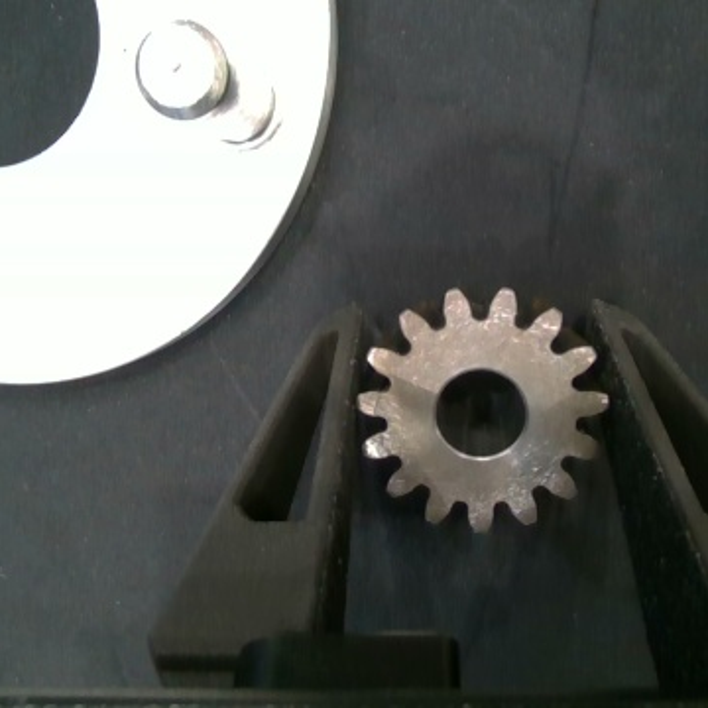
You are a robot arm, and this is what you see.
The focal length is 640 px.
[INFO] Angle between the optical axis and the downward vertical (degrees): 15
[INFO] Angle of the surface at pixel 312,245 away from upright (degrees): 90
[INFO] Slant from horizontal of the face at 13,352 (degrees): 3
